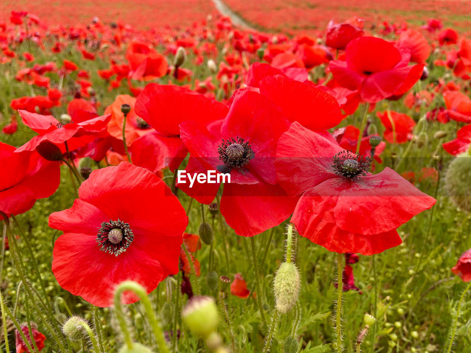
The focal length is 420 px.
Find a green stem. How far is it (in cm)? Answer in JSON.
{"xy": [257, 282], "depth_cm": 21.9}
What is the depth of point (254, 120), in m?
0.21
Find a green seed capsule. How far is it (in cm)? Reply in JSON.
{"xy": [286, 287], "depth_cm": 17.6}
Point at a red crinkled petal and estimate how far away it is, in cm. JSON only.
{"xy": [101, 270], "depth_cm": 19.6}
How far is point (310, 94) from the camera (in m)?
0.20
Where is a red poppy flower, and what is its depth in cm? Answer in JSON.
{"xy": [344, 194], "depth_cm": 18.4}
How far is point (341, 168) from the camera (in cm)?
20.2
